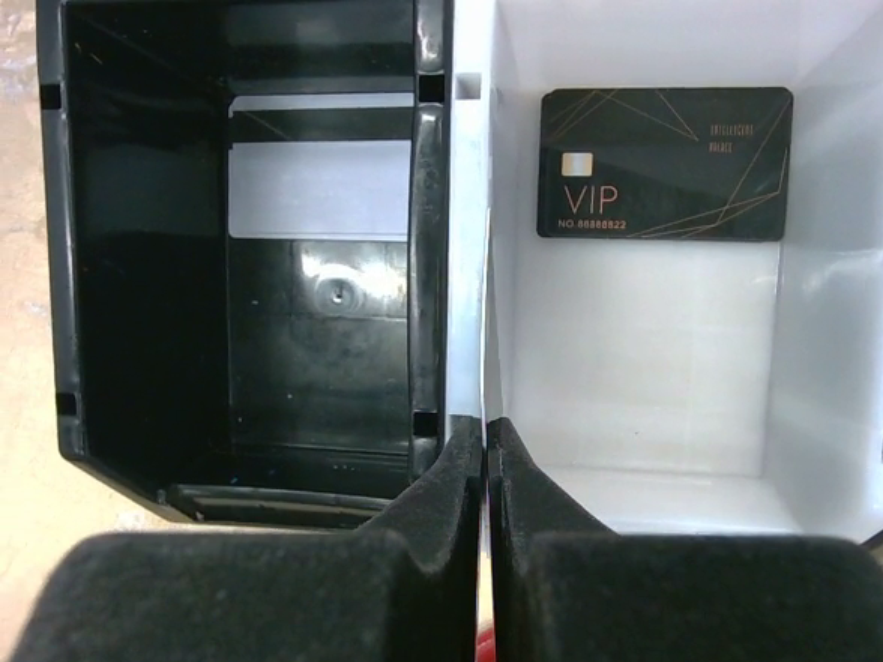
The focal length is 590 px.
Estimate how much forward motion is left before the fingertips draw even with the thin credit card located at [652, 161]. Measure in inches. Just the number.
4.5
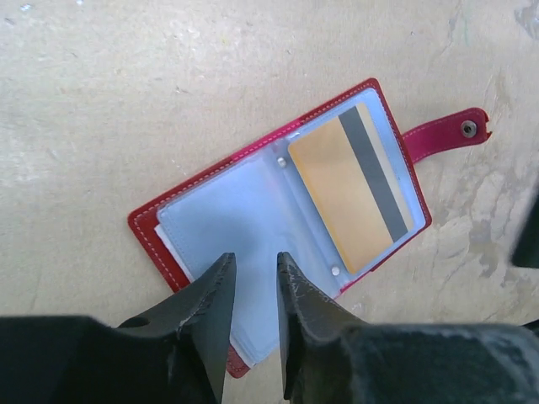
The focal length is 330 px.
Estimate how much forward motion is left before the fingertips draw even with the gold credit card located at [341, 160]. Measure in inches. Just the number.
2.3
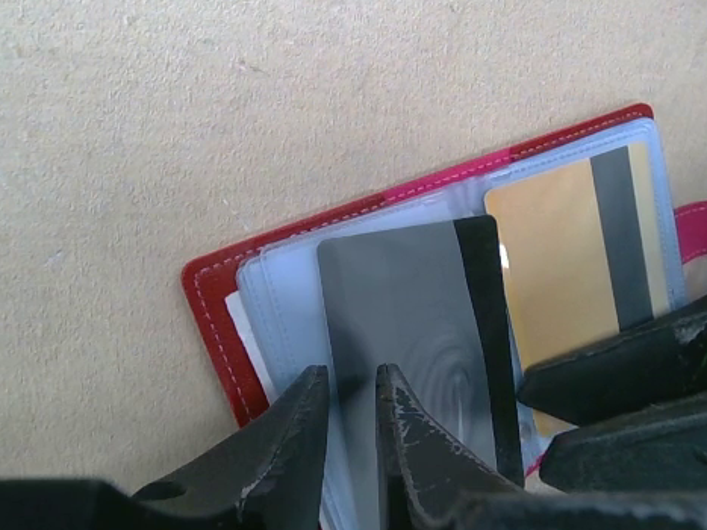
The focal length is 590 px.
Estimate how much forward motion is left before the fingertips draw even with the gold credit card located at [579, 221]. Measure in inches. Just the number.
2.1
